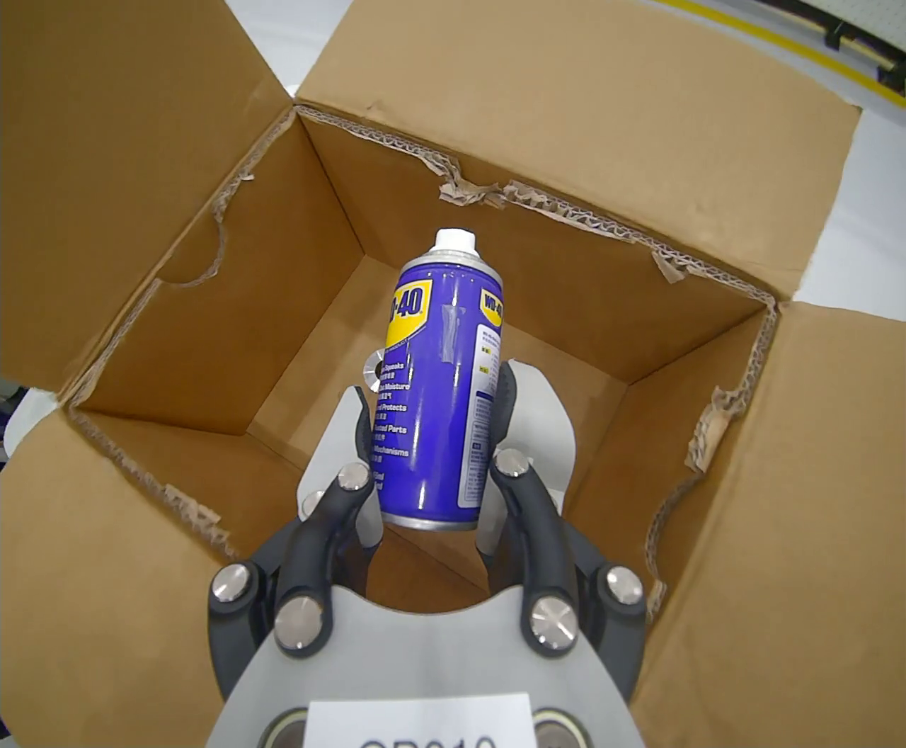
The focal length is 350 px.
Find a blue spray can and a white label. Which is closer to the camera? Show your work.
Blue spray can: pixel (442, 354), depth ≈ 10.9 cm
White label: pixel (470, 720), depth ≈ 4.7 cm
Comparison: 4.7 < 10.9
Closer to the camera: white label
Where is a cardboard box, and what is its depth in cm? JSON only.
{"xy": [206, 240], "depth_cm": 20.0}
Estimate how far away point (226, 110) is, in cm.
17.7
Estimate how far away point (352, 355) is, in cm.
32.7
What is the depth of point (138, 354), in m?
0.195
